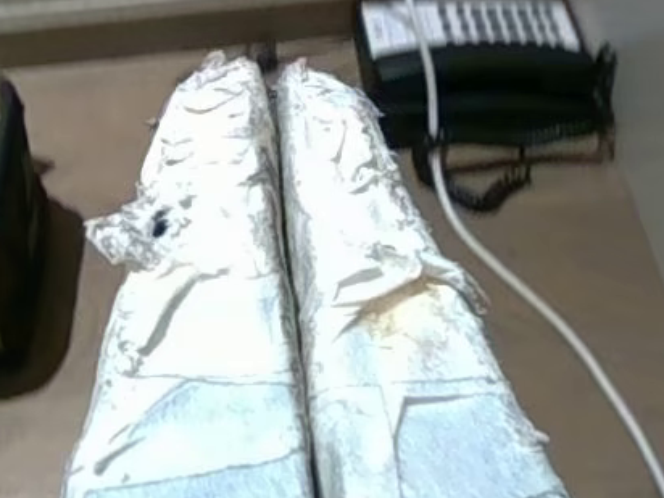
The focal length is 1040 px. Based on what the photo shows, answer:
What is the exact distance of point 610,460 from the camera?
0.804 metres

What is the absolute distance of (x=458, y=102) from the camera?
0.940 m

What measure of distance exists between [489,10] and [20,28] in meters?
0.459

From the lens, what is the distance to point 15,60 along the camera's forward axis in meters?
1.025

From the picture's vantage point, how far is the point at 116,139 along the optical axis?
3.220 feet

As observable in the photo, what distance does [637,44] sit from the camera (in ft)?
2.929

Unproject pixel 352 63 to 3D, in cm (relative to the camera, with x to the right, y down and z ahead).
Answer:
(1.7, -18.4, 103.6)

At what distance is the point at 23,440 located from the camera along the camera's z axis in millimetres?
801

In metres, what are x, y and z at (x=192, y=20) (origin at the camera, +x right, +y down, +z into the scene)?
(-0.139, -0.227, 1.015)

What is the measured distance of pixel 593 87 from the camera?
951 millimetres

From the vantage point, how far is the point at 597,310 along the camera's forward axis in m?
0.879

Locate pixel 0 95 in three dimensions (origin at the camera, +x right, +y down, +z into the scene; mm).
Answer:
(-260, -119, 785)

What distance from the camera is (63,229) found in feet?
3.009
